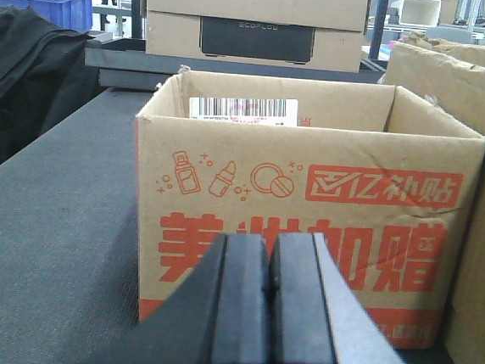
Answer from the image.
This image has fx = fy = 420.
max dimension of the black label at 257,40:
244 mm
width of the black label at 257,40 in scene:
73 mm
